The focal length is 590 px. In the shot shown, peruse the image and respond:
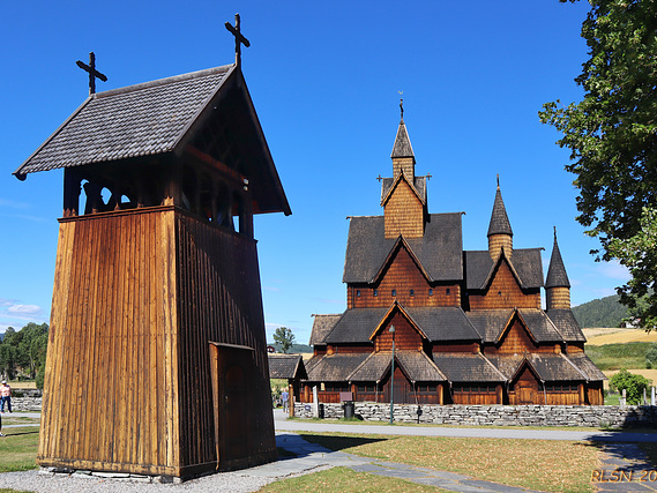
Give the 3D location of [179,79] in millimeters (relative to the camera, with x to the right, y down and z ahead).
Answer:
(-4188, -4707, 16551)

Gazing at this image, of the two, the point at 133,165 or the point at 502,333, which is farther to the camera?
the point at 502,333

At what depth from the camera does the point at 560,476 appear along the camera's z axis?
14643 millimetres

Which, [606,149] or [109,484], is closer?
[109,484]

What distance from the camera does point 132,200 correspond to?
16.1 m

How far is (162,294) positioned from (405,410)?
21.6m

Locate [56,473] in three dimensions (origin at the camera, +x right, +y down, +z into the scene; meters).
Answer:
(-6.35, 5.30, 13.73)

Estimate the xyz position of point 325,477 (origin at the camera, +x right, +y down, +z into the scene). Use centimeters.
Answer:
(-8, 526, 1341)

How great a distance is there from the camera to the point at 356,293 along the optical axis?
146ft

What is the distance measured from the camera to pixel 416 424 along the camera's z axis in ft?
102

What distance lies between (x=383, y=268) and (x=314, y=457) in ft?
91.2

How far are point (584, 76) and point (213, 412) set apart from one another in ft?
49.5

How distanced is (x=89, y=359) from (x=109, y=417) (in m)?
1.51

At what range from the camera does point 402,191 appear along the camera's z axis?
1813 inches

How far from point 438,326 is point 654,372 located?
43596 millimetres

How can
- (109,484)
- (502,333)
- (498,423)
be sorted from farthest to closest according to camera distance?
(502,333) > (498,423) > (109,484)

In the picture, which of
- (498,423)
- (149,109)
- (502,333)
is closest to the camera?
(149,109)

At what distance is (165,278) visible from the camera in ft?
44.3

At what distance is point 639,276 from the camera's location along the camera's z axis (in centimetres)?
1502

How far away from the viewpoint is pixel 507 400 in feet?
129

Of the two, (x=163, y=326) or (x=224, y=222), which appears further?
(x=224, y=222)

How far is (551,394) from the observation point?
129 ft

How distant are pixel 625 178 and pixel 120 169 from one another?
13.7m
